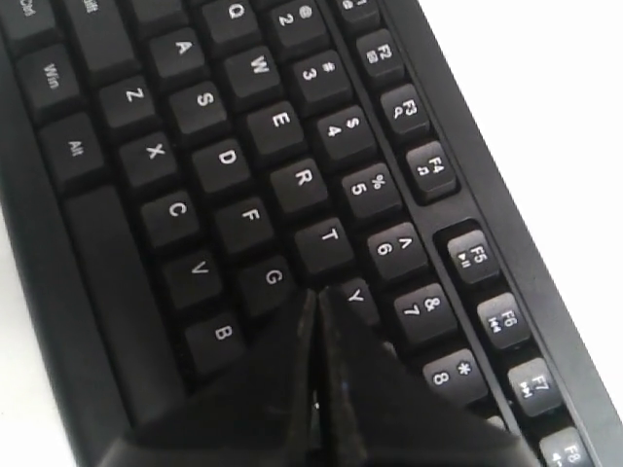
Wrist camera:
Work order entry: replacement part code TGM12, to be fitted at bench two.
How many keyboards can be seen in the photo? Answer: There is one keyboard.
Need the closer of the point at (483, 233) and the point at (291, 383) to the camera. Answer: The point at (291, 383)
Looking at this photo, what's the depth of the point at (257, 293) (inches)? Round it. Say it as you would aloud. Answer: Five inches
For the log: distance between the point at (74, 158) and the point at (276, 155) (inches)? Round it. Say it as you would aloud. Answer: Two inches
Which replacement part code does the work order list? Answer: TGM12
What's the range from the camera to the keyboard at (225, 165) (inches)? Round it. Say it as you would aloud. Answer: Five inches
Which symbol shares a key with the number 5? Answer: A percent sign
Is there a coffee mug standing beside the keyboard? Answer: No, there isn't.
